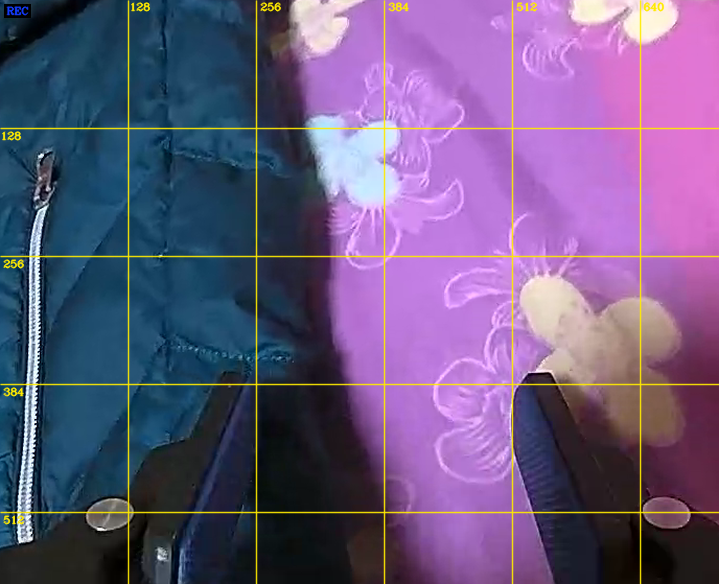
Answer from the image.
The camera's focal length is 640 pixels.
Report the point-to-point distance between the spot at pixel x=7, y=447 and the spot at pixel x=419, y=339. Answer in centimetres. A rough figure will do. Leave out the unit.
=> 13
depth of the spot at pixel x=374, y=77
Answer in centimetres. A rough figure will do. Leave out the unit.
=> 20
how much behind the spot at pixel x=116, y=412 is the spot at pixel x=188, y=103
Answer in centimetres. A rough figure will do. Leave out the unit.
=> 3
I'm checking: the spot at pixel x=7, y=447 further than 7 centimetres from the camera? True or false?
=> True.
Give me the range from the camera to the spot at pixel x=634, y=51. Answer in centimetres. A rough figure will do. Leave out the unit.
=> 15
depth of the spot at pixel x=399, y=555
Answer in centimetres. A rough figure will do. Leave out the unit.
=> 13
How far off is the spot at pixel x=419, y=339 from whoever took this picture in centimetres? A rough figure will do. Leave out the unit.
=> 15
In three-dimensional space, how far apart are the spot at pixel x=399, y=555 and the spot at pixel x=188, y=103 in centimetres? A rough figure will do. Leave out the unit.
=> 14
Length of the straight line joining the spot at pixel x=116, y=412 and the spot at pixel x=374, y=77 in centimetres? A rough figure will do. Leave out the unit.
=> 13
